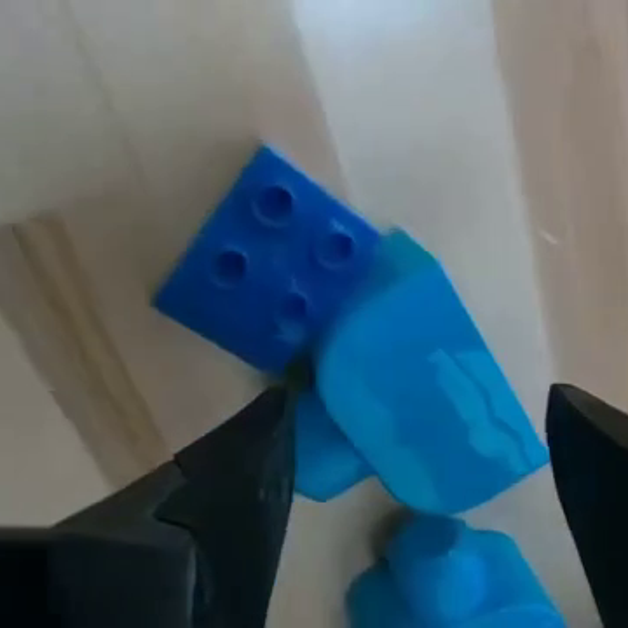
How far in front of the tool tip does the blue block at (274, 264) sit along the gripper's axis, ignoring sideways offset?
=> Roughly 2.3 centimetres.
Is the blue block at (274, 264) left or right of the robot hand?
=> I'm going with left.
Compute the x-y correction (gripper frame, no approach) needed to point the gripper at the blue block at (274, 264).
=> Go 2.9 centimetres to the left and 2.3 centimetres up.
